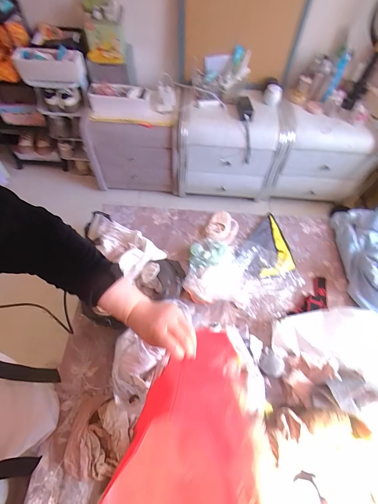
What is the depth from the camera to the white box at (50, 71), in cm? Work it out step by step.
Opposite edges: (15, 66), (86, 70)
True size parallel to the image plane ≈ 31.5 cm
Apparent size = √((86 − 15)² + (70 − 66)²) = 71 px
Focal length ≈ 260 px
Depth = focal length × true size / apparent size = 260 × 31.5 / 71 = 115.4 cm
